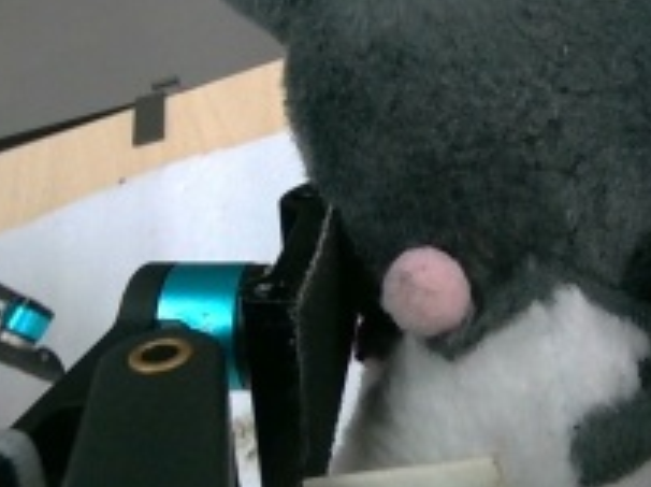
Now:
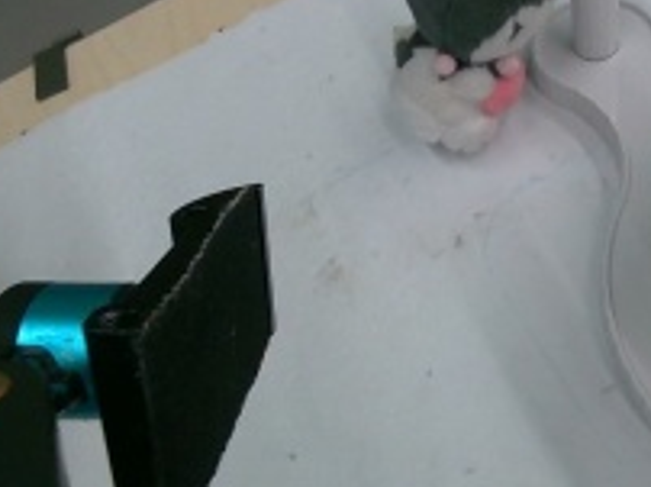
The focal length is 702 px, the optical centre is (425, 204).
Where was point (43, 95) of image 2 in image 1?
[139, 141]
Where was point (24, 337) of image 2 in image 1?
on the gripper
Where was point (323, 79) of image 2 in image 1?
hidden
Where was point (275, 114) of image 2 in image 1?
hidden
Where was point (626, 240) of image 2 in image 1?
out of view
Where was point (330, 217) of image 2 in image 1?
hidden
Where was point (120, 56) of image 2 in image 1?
[218, 118]
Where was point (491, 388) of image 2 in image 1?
out of view
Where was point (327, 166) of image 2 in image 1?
hidden
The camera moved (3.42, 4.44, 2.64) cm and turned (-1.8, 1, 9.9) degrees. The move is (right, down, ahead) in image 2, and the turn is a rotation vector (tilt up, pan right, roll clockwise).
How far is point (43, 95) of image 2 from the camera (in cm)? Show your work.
In image 1: (139, 141)
Lens distortion: small
With the camera's turn undone = (139, 141) rotated by (1.8, -1, -9.9) degrees = (115, 170)
Shift in y = 170 - 95 = 75 px
Pixels from centre = 170 - 204 = -34 px
Depth = (focal length * move down - pixels from centre * move ahead) / shift = (702 * 4.44 - (-34) * 2.64) / 75 = (3116.88 - (-89.76)) / 75 = 3206.64 / 75 = 42.8 cm
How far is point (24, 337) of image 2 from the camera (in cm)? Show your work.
In image 1: it moves with the camera, so can't triangulate
Estimated depth ≈ 7.0 cm
